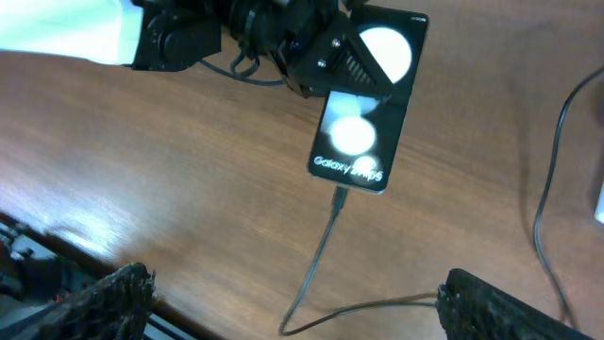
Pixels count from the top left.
What's the along-axis gap between the gripper tips and the phone seen at (357, 137), in inches? Answer in JSON.
=> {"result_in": 7.4}
Should you shift left or right to be lined up with the phone seen at (357, 137)? Answer in JSON.
=> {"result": "right"}
